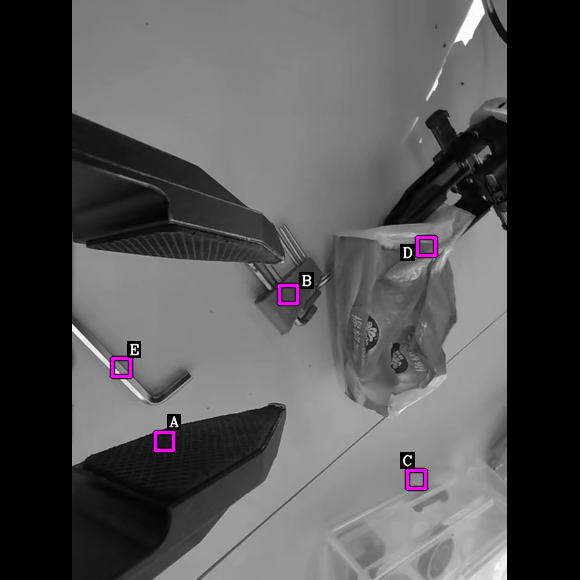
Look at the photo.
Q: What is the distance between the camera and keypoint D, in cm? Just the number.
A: 21.3
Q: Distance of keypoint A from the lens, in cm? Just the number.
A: 8.0
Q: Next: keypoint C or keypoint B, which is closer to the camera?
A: keypoint B
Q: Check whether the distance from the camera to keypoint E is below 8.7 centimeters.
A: no
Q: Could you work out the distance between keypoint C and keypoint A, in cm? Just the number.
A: 38.5
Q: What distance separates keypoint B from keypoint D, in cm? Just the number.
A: 8.8
